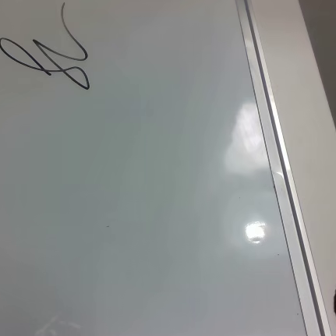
Are my fingertips within 90 cm of the notes at (48, 58)? Format: JSON
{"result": true}

